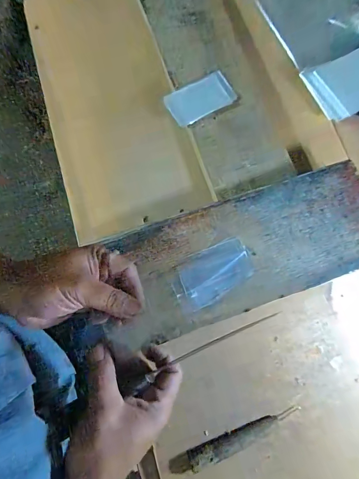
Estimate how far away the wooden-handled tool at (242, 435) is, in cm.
45.9
